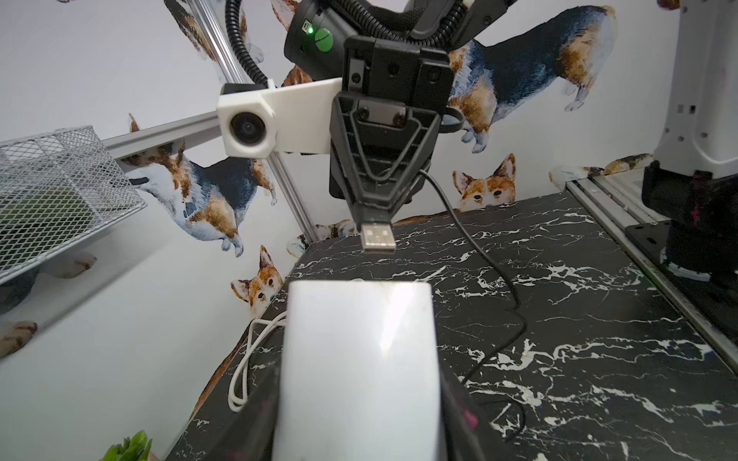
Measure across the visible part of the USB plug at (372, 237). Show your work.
True size ≈ 1.3 cm
Edge pixels: (361, 237), (393, 237)
Size in the image = 393 - 361 = 32 px
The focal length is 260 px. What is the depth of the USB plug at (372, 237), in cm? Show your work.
Depth = focal length * true size / size in the image = 260 * 1.3 / 32 = 10.6 cm
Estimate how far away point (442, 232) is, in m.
0.635
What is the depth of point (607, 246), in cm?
42.8
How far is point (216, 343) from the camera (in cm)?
54.5
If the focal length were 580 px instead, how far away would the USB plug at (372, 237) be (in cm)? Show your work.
Depth = focal length * true size / size in the image = 580 * 1.3 / 32 = 23.6 cm
